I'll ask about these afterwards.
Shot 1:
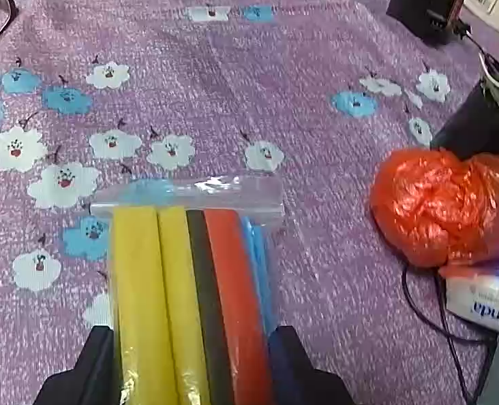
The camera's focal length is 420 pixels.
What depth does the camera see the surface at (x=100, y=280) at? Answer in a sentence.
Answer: It's roughly 13.2 centimeters from the lens.
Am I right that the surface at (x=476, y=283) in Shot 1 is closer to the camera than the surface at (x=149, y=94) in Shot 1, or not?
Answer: Yes
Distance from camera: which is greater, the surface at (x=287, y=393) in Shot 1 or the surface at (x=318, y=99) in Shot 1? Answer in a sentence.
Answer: I'd go with the surface at (x=318, y=99) in Shot 1.
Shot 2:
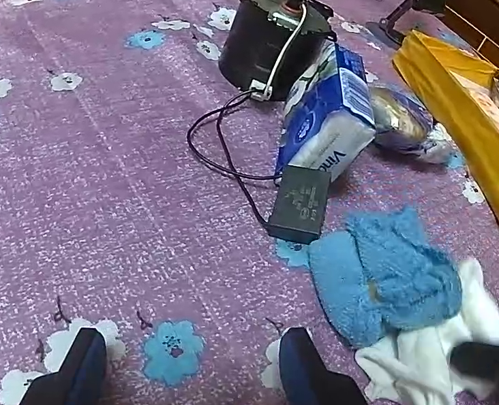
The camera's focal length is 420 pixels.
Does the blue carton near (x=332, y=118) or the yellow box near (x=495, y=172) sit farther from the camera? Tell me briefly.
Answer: The yellow box.
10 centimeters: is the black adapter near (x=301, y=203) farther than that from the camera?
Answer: Yes
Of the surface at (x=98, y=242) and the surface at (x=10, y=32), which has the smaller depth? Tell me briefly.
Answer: Going with the surface at (x=98, y=242).
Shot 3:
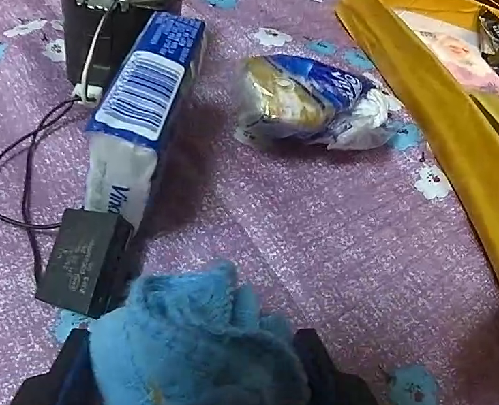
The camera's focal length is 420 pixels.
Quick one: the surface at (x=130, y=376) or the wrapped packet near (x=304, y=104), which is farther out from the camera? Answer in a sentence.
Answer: The wrapped packet near (x=304, y=104) is further away.
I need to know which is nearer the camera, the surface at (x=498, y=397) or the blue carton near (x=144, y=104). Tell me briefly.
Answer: Looks like the blue carton near (x=144, y=104).
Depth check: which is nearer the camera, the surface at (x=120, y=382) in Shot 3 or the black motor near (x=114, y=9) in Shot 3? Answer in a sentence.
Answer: That would be the surface at (x=120, y=382) in Shot 3.
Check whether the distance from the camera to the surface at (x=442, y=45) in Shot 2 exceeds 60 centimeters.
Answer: No
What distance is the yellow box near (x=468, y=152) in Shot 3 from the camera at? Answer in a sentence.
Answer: It's roughly 18.2 centimeters from the lens.
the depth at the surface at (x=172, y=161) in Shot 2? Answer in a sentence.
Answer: It's 19.1 centimeters away.
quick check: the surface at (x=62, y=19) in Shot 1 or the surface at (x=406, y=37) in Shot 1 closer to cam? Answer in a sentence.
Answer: The closer one is the surface at (x=62, y=19) in Shot 1.
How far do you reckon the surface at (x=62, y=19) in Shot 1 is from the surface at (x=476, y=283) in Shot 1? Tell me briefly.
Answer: Just about 24.2 centimeters.
